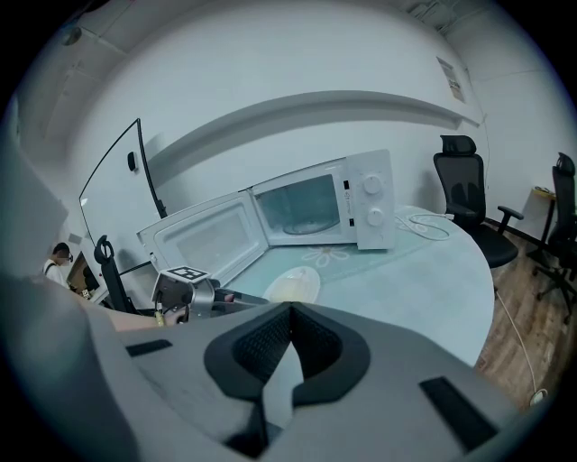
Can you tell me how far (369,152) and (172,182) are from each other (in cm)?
122.5

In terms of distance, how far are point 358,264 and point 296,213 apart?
1.410ft

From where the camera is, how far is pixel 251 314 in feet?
0.26

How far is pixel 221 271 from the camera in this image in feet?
1.25

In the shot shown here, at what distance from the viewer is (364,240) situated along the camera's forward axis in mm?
331

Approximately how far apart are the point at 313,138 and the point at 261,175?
1.376 feet

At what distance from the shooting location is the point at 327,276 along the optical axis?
31.9 cm

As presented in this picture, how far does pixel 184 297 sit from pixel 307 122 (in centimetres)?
102.9

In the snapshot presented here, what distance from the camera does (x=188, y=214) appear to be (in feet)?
0.99

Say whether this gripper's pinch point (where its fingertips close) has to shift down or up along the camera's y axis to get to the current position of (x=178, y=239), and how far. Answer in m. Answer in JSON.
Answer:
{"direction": "up", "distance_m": 0.033}

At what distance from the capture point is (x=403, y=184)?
0.85 meters

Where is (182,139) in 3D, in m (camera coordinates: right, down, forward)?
(-0.687, -0.592, 0.638)

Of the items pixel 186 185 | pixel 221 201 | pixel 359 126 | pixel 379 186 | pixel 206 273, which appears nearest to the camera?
pixel 206 273

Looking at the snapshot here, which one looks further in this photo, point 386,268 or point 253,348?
point 386,268

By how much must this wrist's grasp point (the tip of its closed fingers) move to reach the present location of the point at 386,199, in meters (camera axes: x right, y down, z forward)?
(0.222, -0.124, 0.156)

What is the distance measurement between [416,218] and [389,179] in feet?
1.10

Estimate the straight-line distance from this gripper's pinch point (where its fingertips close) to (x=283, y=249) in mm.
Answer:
407

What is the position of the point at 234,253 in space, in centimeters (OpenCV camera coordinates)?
(-18.1, 7.1, 42.9)

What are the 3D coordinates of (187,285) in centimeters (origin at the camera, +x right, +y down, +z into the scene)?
(-14.2, 7.5, 15.7)

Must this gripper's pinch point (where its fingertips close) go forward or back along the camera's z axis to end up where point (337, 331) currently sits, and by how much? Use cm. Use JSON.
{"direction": "back", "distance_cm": 4.7}

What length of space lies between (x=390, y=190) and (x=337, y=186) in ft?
0.43

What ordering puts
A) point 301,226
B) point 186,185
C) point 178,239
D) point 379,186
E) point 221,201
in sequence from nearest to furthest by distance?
1. point 379,186
2. point 178,239
3. point 221,201
4. point 301,226
5. point 186,185

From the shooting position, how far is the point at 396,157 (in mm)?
787

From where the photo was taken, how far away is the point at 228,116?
62.3 cm

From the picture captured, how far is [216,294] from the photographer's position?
187 millimetres

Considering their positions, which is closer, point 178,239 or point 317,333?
point 317,333

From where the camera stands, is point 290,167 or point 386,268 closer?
point 386,268
